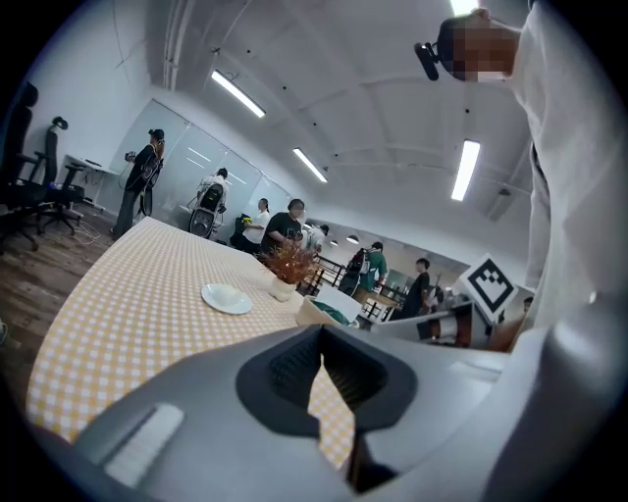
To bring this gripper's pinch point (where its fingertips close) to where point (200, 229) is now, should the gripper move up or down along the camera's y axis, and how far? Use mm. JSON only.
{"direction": "up", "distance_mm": 371}

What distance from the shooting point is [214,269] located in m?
0.540

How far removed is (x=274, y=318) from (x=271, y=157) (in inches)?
169.82

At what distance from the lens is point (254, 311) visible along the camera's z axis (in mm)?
416

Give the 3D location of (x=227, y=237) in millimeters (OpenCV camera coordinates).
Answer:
(-2263, -351, 3375)

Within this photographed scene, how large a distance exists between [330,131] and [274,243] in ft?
9.983

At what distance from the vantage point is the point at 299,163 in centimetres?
412.7

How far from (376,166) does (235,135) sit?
11.709 feet

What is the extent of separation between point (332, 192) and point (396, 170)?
227.2 cm

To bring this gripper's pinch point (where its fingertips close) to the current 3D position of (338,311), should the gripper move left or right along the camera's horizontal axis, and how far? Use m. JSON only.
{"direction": "right", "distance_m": 0.061}

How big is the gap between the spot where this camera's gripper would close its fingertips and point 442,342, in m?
0.148

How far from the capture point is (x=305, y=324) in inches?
17.42

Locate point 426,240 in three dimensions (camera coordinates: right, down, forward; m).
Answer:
(2.622, -0.265, 3.084)

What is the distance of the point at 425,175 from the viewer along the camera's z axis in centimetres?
287.5

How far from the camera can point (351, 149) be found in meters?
3.160

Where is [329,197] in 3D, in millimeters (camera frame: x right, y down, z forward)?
(414, -1878, 4928)

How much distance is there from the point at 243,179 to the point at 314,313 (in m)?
3.877

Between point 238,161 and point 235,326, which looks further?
point 238,161

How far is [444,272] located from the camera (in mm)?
3374

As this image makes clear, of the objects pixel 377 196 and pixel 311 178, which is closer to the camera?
pixel 377 196

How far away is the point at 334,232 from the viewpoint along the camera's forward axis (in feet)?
18.941

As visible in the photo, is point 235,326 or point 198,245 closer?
point 235,326

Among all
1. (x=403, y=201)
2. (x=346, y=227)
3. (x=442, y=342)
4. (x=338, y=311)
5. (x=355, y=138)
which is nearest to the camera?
(x=442, y=342)

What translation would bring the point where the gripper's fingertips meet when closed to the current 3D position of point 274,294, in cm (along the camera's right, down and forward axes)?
(-18.5, 12.5, 47.5)

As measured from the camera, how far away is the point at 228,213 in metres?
3.210

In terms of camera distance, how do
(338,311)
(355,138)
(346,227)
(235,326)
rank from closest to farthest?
(235,326), (338,311), (355,138), (346,227)

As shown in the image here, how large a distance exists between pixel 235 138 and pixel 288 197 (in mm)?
2226
